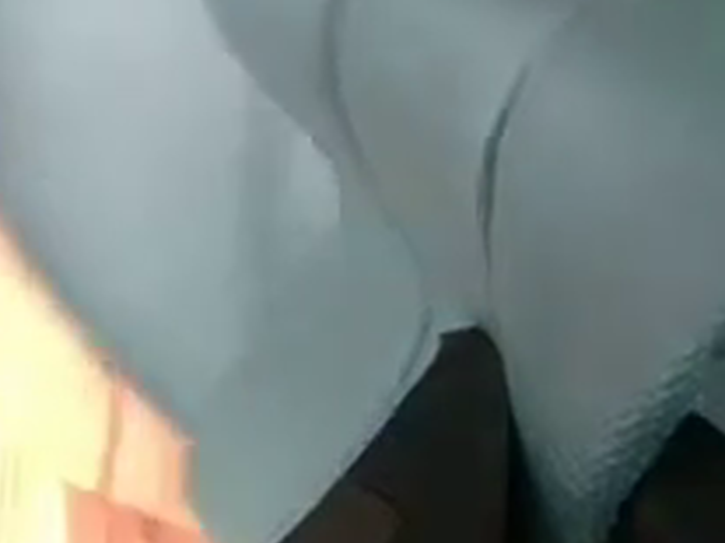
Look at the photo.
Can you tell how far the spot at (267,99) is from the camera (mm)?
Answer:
About 183 millimeters.
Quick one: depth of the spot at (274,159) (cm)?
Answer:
About 18.4 centimeters from the camera.
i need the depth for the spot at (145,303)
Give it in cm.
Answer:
19.7 centimeters or so.
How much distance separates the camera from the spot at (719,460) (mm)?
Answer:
It's 76 millimeters away.
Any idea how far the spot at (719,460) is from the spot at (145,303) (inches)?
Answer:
They're about 5.3 inches apart.
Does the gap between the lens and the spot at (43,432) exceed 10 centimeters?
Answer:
Yes.
